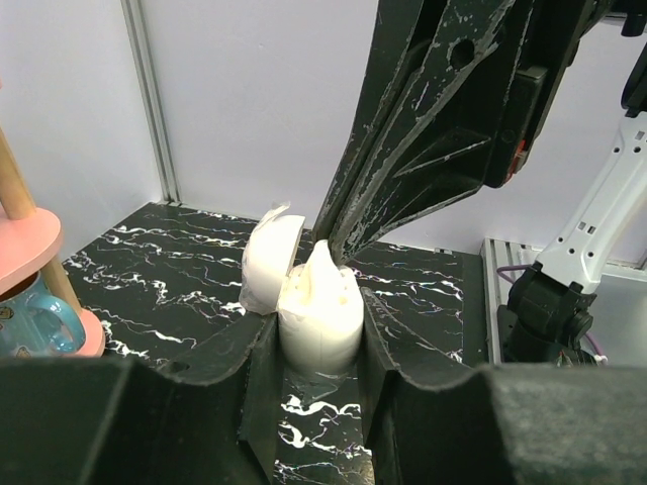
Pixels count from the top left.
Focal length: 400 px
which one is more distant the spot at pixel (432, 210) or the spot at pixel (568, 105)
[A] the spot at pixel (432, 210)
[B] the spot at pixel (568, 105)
[B] the spot at pixel (568, 105)
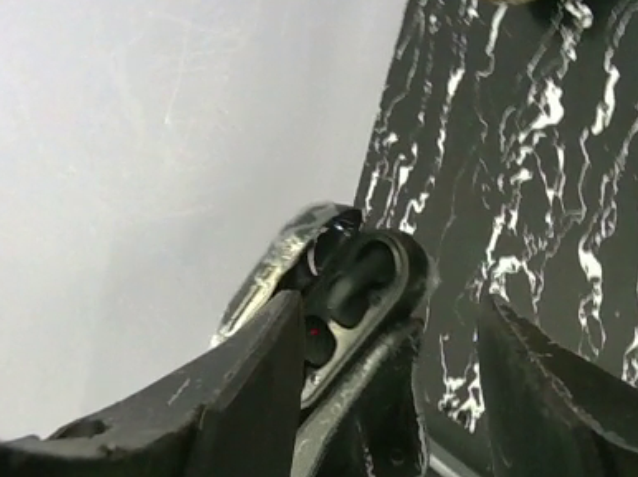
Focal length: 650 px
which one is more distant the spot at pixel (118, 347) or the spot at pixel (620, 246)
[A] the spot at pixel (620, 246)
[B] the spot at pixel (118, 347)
[B] the spot at pixel (118, 347)
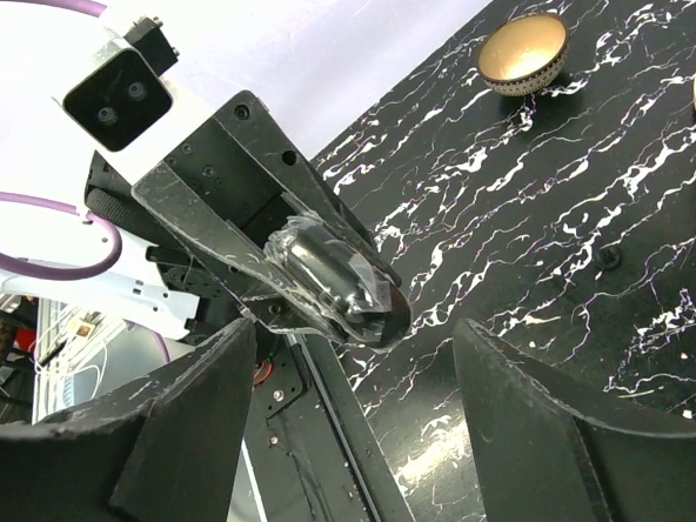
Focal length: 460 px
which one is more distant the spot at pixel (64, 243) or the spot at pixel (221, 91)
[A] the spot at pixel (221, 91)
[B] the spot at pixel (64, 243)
[A] the spot at pixel (221, 91)
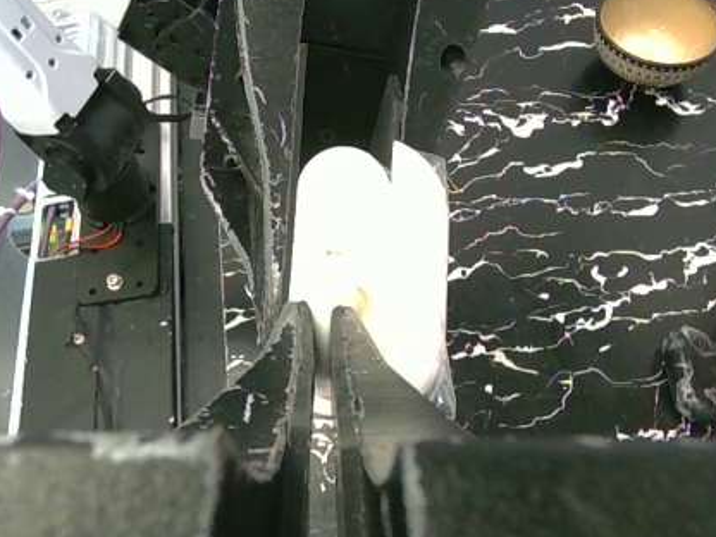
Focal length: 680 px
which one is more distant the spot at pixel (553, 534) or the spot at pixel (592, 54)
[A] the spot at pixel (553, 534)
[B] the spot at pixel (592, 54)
[B] the spot at pixel (592, 54)
